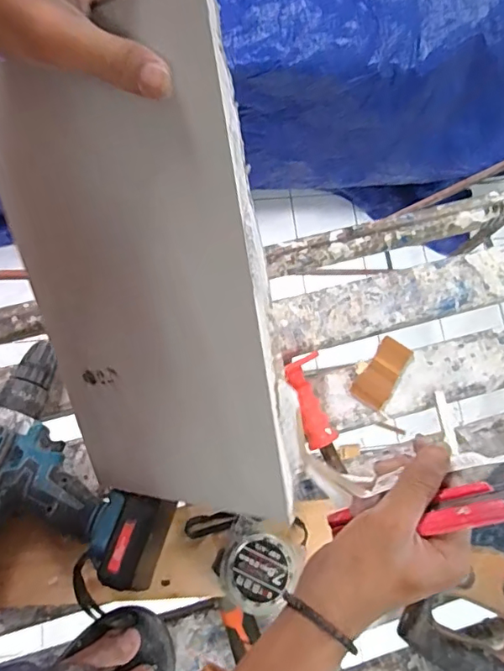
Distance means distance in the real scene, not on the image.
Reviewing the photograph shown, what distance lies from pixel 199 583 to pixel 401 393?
0.959 ft

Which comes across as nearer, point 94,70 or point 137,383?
point 94,70

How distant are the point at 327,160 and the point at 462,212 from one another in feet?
5.513

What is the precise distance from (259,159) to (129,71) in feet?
6.745

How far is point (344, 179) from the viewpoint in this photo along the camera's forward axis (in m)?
2.294

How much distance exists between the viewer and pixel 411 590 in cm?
31.9

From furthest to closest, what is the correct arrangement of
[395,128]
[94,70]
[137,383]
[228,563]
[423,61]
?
[395,128] → [423,61] → [228,563] → [137,383] → [94,70]

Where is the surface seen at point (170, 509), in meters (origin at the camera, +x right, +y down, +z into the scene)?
(-0.080, 0.168, 0.502)

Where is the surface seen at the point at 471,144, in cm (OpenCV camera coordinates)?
(87.0, -75.9, 206.0)

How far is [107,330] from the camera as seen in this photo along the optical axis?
36.7 cm

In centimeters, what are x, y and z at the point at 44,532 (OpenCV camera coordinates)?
(-20.2, 19.1, 49.7)

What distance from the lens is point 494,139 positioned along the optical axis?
6.678 feet

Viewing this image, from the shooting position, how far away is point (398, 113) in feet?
6.516

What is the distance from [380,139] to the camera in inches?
82.69

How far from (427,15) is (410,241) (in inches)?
58.68

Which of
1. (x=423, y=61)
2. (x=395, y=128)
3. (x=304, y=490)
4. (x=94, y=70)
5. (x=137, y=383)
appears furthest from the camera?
(x=395, y=128)

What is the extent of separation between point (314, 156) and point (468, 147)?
0.606 metres

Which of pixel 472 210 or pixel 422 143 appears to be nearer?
pixel 472 210

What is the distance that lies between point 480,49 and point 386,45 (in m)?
0.331

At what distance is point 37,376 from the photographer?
0.512m

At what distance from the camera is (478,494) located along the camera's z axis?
0.331m

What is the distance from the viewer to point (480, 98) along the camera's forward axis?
6.319ft

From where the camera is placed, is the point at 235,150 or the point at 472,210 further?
the point at 472,210
